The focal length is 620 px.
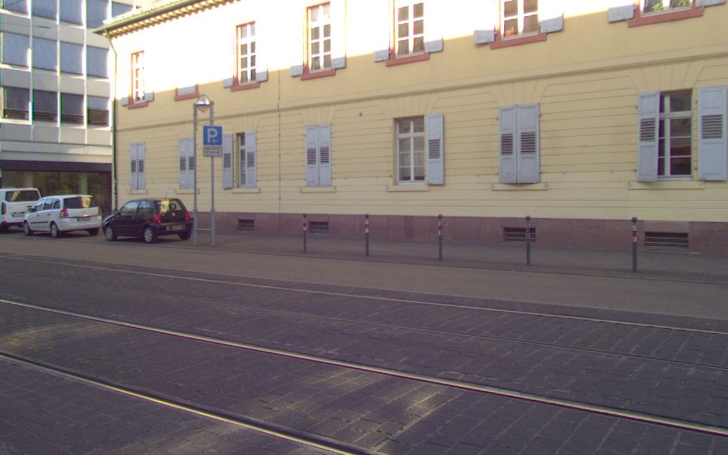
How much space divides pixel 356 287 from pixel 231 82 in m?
14.9

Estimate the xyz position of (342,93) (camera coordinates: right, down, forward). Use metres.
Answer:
(-0.70, -4.24, 20.11)

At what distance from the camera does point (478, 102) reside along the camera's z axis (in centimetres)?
1735

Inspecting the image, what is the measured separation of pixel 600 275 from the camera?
11.7m

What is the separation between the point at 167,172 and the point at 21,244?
6.19 metres

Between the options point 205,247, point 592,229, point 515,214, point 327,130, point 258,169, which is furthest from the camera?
point 258,169

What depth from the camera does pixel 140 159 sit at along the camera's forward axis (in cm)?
2686

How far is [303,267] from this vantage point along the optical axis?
44.6 ft

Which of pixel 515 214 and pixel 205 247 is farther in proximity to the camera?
pixel 205 247

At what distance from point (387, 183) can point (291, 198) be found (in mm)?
4051

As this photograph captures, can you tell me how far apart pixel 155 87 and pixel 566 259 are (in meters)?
19.0

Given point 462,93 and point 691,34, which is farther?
point 462,93

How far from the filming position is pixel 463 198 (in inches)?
700

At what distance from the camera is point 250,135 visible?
2263 cm

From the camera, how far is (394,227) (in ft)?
62.8

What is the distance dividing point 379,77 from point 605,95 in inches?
264

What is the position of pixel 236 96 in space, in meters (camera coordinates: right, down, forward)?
(-4.83, -4.81, 23.08)

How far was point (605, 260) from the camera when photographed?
13.6 metres

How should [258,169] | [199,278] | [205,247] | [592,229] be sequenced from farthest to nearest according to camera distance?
[258,169] > [205,247] > [592,229] > [199,278]

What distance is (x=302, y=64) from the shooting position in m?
21.0

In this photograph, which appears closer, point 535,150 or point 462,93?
point 535,150

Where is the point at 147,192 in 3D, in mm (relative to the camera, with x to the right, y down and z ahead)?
(-9423, -1448, 26579)

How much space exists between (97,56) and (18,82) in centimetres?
565
